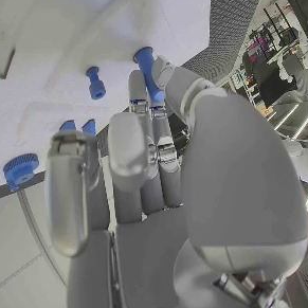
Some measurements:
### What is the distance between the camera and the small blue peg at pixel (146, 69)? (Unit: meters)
0.122 m.

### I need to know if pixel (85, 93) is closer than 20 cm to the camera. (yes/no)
Yes.

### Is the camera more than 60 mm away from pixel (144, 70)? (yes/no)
Yes.

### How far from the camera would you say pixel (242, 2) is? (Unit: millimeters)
114 mm.

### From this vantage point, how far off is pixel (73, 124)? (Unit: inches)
6.7 in.

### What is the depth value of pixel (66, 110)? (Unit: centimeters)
14.9 cm.

